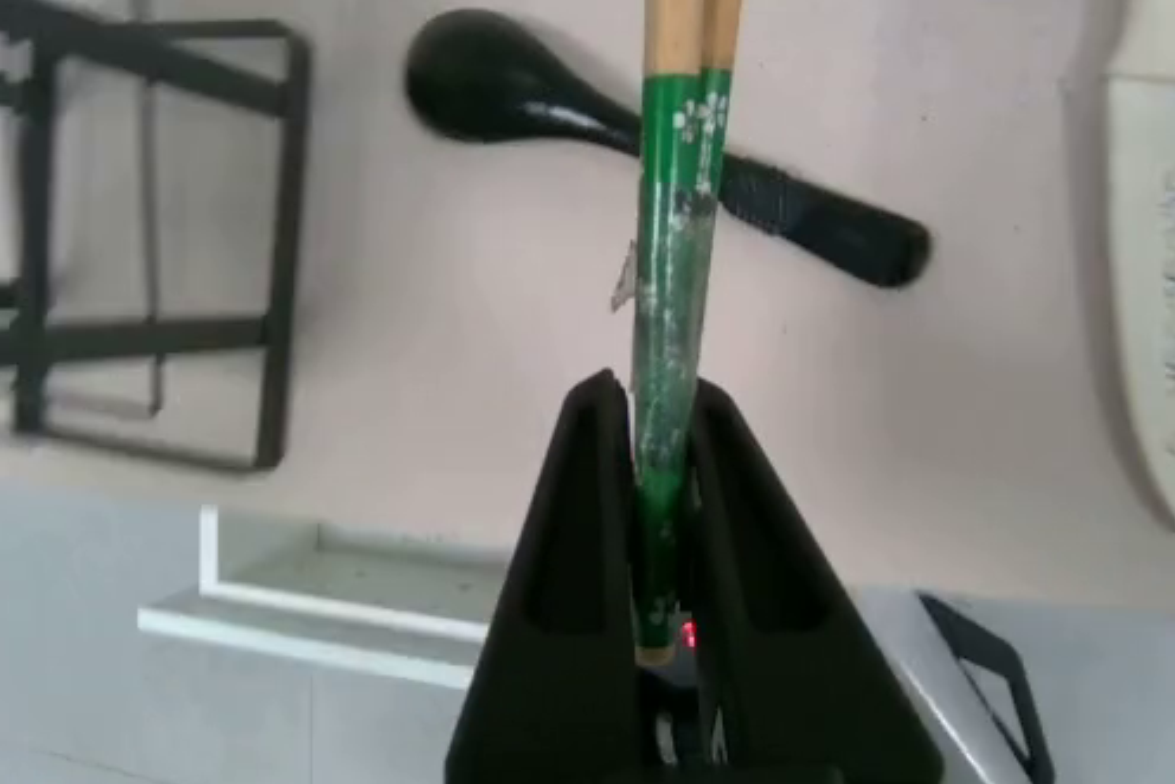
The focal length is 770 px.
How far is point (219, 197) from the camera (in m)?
0.27
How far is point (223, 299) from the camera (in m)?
0.27
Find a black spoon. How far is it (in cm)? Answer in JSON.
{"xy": [493, 91], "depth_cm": 22.4}
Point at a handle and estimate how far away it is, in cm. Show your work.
Position in the image: (851, 233)
Edge pixels: (810, 252), (833, 192)
Span in the image = √((833 - 810)² + (252 - 192)²) = 64 px
Real span ≈ 1.7 cm
Distance from the camera = focal length · real span / span in the image = 770 · 1.7 / 64 = 20.5 cm
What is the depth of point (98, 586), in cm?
130.2
